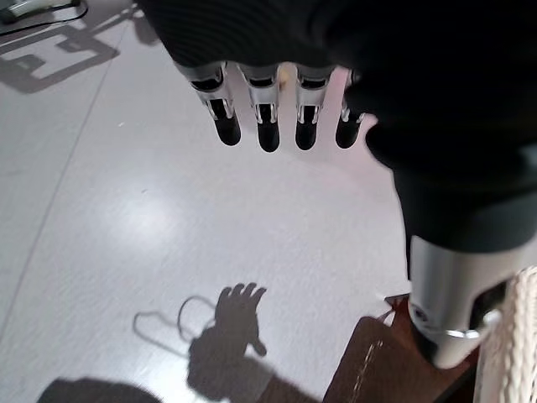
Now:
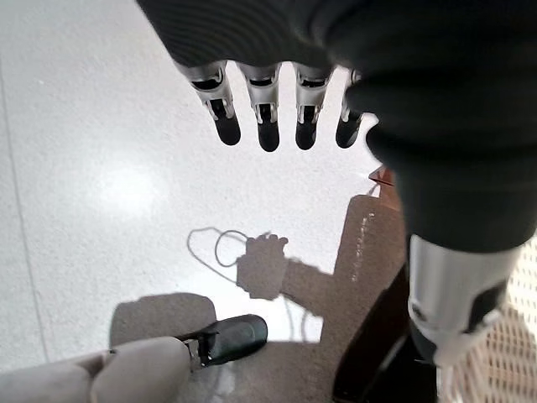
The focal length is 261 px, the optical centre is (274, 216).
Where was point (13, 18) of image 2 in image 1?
[118, 67]
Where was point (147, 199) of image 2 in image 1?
[159, 251]
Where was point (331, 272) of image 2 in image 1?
[319, 398]
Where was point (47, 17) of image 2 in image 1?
[146, 76]
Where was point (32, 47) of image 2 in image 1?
[123, 94]
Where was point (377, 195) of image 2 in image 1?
[389, 322]
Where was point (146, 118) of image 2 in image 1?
[191, 178]
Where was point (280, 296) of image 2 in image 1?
out of view
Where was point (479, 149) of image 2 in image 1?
on the gripper
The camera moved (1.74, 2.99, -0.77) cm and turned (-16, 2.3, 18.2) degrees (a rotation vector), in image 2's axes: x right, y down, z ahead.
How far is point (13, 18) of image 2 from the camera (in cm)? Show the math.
In image 1: (118, 67)
Lens distortion: too large to triangulate
Estimated depth ≈ 61.2 cm
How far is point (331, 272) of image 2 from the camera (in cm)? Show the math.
In image 1: (319, 398)
Lens distortion: small
Without the rotation = (319, 398) rotated by (16, -2.3, -18.2) degrees = (340, 288)
Disparity in y = 288 − 272 = 16 px
Pixels from centre = 288 − 216 = 72 px
Depth = (focal length × move down − pixels from centre × move ahead) ÷ disparity = (261 × 2.99 − 72 × (-0.77)) ÷ 16 = (780.39 − (-55.44)) ÷ 16 = 835.83 ÷ 16 = 52.2 cm
